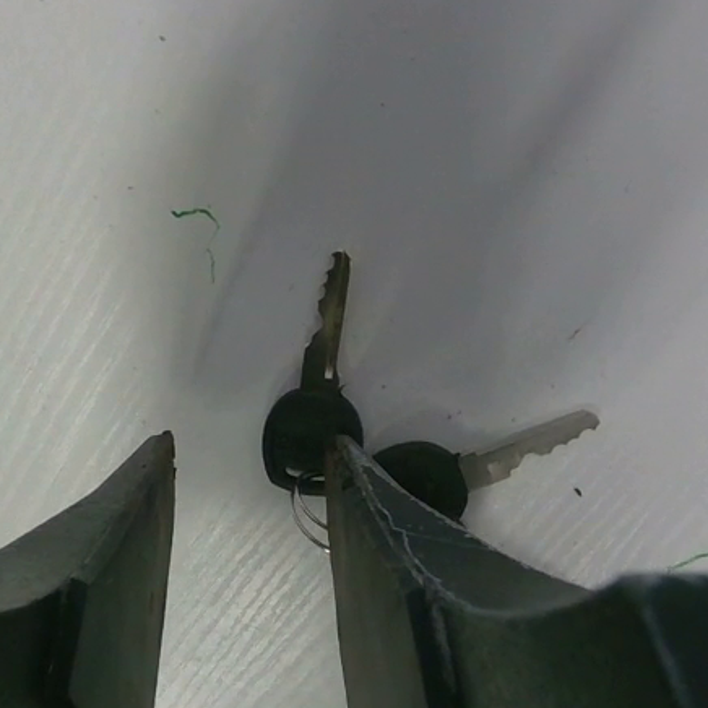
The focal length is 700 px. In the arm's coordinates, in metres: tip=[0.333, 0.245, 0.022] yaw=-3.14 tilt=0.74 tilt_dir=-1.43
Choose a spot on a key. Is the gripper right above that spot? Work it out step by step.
Key: at (439, 476)
Where the gripper would land: (257, 433)
Error right in the image ≈ 0.041 m
Error up in the image ≈ -0.008 m
Image right, in the arm's axes = (cos(yaw), sin(yaw)) = (cos(-3.14), sin(-3.14)) = (-1.000, -0.002)
Image up, in the arm's axes = (-sin(yaw), cos(yaw)) = (0.002, -1.000)
Move = error right · image right + error up · image up = 0.041 · (-1.000, -0.002) + (-0.008) · (0.002, -1.000) = (-0.041, 0.008) m
Goal = tip + move = (0.333, 0.245) + (-0.041, 0.008) = (0.292, 0.253) m
Distance to move = √((-0.041)² + 0.008²) = 0.042 m
Lined up (within 0.02 m)? 0.042 ≥ 0.02, so no
